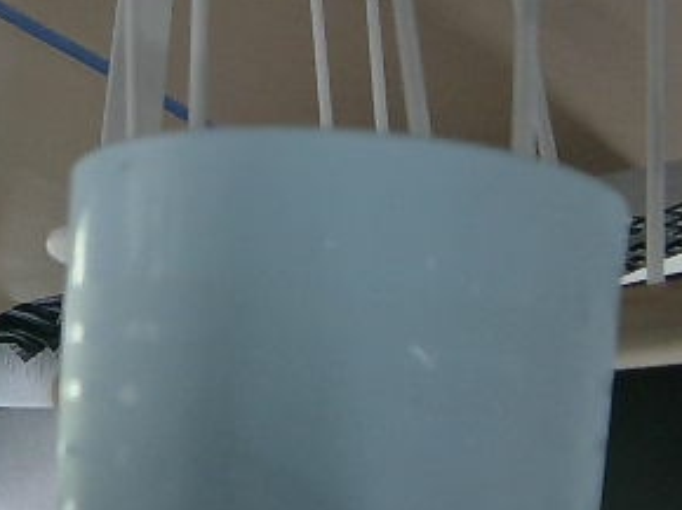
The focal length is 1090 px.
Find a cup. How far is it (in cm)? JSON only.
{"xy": [342, 337], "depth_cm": 10.4}
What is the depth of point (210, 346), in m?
0.107
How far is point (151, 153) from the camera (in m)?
0.114
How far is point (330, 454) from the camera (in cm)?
10.3
